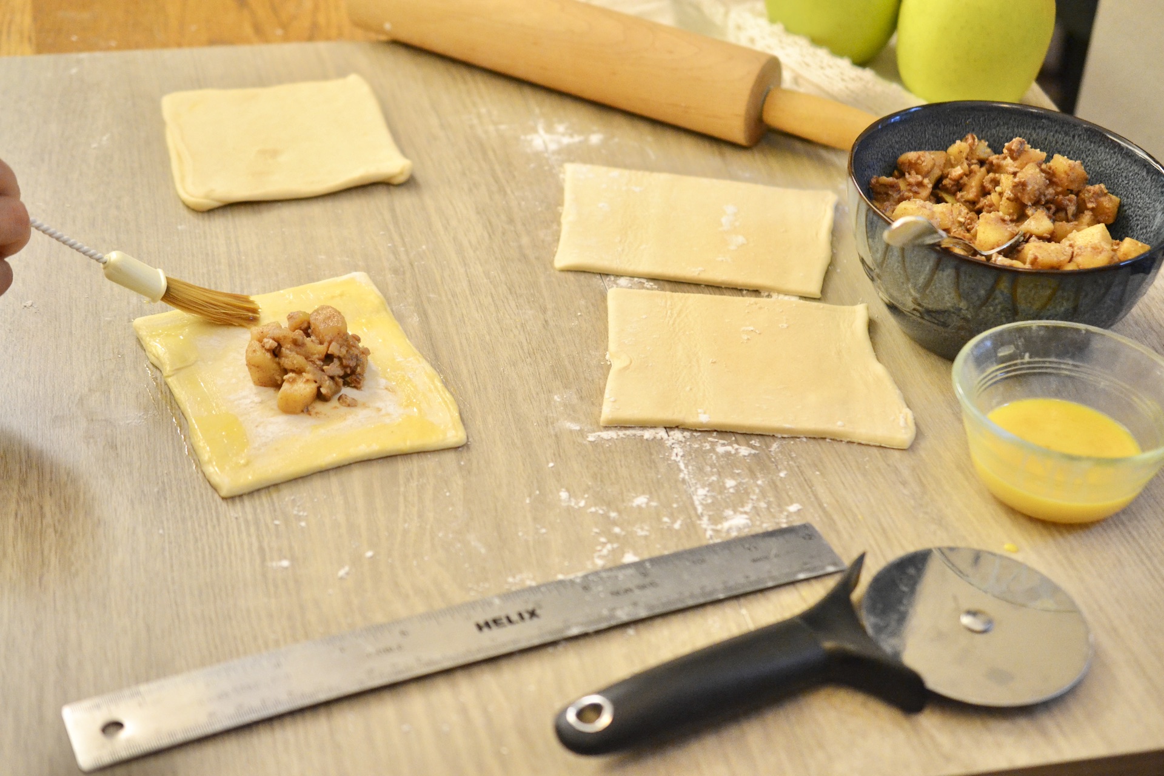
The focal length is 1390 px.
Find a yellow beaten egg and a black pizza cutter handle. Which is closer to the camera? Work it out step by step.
Yellow beaten egg: pixel (1047, 471), depth ≈ 58.4 cm
Black pizza cutter handle: pixel (742, 679), depth ≈ 51.7 cm
Depths: 51.7 < 58.4
Closer: black pizza cutter handle
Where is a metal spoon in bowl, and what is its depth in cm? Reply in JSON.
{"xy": [932, 236], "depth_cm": 63.6}
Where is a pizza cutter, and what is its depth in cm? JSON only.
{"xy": [881, 659], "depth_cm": 52.4}
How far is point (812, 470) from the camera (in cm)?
63.0
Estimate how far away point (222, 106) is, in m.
0.858
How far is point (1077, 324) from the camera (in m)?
0.631
